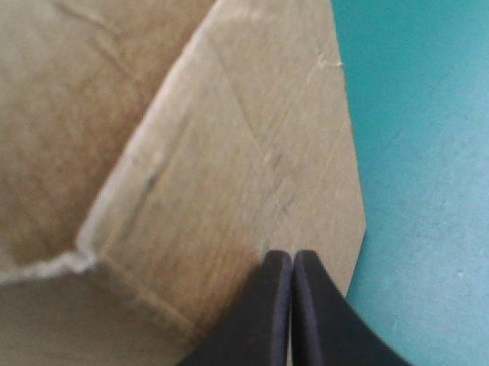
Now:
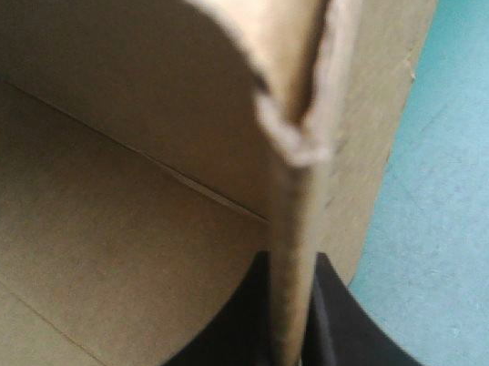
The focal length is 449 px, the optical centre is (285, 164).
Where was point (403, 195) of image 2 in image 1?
[412, 155]
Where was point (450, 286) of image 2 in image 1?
[456, 235]
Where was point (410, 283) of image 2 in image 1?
[418, 235]
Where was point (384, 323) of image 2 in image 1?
[395, 272]
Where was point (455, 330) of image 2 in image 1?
[460, 275]
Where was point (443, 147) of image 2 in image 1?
[450, 107]
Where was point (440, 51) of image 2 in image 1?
[448, 11]
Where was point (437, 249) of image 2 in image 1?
[444, 203]
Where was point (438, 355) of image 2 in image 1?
[444, 297]
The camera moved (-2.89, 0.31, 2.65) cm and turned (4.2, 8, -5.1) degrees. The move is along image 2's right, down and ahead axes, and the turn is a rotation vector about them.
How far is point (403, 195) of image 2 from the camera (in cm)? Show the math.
In image 1: (412, 155)
Lens distortion: small
Without the rotation = (412, 155) rotated by (-4.2, -8, 5.1) degrees = (346, 196)
Parallax in x = 346 - 403 = -57 px
Pixels from centre = 346 - 285 = 61 px
Depth = (focal length * move right - pixels from centre * move ahead) / parallax = (449 * (-2.89) - 61 * 2.65) / (-57) = (-1297.61 - 161.65) / (-57) = -1459.26 / (-57) = 25.6 cm
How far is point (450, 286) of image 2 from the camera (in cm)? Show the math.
In image 1: (456, 235)
Lens distortion: small
Without the rotation = (456, 235) rotated by (-4.2, -8, 5.1) degrees = (381, 277)
Parallax in x = 381 - 450 = -69 px
Pixels from centre = 381 - 285 = 96 px
Depth = (focal length * move right - pixels from centre * move ahead) / parallax = (449 * (-2.89) - 96 * 2.65) / (-69) = (-1297.61 - 254.4) / (-69) = -1552.01 / (-69) = 22.5 cm
